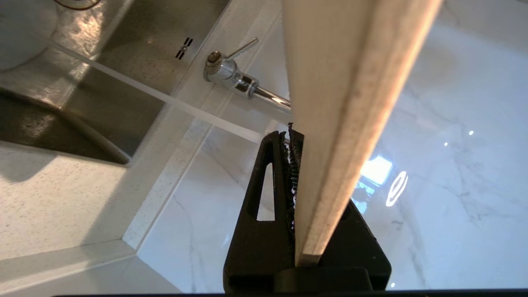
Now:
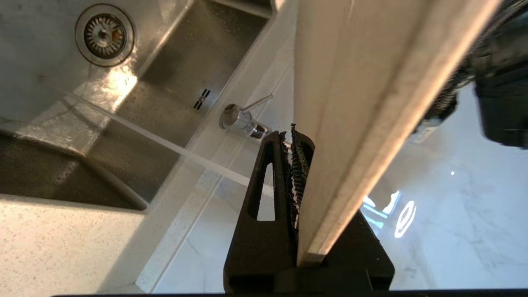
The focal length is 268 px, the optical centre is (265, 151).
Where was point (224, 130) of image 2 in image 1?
[210, 83]
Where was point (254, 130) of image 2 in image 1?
[240, 82]
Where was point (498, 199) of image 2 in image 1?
[489, 153]
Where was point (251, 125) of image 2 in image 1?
[236, 75]
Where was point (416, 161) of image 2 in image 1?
[409, 116]
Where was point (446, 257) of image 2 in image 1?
[433, 210]
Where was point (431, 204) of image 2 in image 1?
[421, 159]
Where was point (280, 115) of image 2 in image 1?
[269, 69]
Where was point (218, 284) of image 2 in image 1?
[205, 238]
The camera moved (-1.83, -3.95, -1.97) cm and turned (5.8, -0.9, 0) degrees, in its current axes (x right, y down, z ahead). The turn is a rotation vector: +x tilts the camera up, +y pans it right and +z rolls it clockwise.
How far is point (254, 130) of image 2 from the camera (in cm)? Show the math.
In image 1: (240, 82)
Lens distortion: small
With the camera's turn undone = (240, 82) rotated by (-5.8, 0.9, 0) degrees = (245, 110)
Disparity in y = 110 - 130 = -20 px
Pixels from centre = 110 - 151 = -41 px
Depth = (focal length · move down - pixels from centre · move ahead) / disparity = (268 · (-3.95) - (-41) · (-1.97)) / (-20) = (-1058.6 - 80.77) / (-20) = -1139.37 / (-20) = 57.0 cm
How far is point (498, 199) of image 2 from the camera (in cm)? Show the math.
In image 1: (489, 153)
Lens distortion: small
With the camera's turn undone = (489, 153) rotated by (-5.8, 0.9, 0) degrees = (498, 180)
Disparity in y = 180 - 199 = -19 px
Pixels from centre = 180 - 151 = 29 px
Depth = (focal length · move down - pixels from centre · move ahead) / disparity = (268 · (-3.95) - 29 · (-1.97)) / (-19) = (-1058.6 - (-57.13)) / (-19) = -1001.47 / (-19) = 52.7 cm
